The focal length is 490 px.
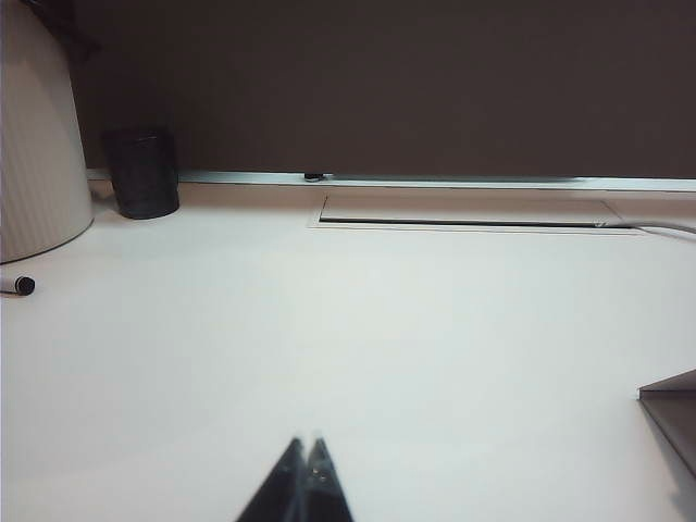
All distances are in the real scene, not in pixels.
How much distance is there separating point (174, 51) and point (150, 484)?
0.525 m

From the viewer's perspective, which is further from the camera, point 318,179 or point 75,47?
point 318,179

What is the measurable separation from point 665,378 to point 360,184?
1.494 ft

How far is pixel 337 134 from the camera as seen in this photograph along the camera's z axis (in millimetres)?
658

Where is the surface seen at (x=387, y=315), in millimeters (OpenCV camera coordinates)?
(26, 45, 414)

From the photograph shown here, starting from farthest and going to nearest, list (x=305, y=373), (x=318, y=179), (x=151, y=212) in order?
(x=318, y=179), (x=151, y=212), (x=305, y=373)

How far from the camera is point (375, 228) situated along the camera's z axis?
0.574m

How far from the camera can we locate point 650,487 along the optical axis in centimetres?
26.8

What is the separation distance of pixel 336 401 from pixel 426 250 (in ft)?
0.791

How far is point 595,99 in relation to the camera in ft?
2.032

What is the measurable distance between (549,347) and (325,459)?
0.643 ft

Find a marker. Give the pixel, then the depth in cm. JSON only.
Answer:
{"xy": [16, 286], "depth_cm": 43.6}

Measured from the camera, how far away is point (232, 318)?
1.352 ft

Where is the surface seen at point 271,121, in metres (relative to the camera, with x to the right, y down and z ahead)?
(-0.114, -0.187, 0.654)

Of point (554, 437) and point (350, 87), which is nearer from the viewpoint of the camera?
point (554, 437)

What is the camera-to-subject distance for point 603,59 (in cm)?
59.4

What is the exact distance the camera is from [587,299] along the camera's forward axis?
43.8 centimetres

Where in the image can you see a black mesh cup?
[145, 171]

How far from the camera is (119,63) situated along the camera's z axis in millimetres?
624
